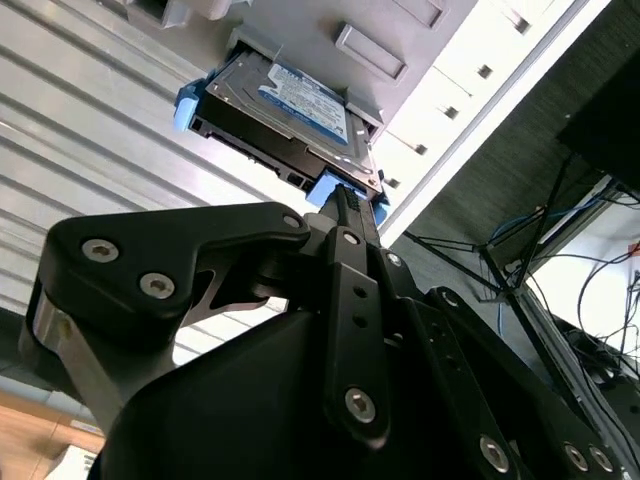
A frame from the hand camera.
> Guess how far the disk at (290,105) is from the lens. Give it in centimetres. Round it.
about 23 cm
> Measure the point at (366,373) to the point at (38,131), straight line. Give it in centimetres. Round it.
about 40 cm
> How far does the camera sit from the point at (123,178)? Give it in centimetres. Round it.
about 37 cm
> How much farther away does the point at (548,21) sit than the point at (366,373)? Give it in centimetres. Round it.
about 23 cm
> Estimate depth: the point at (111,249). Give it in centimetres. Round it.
about 8 cm
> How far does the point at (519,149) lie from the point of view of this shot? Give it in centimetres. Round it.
about 121 cm
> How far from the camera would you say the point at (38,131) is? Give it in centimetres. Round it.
about 35 cm
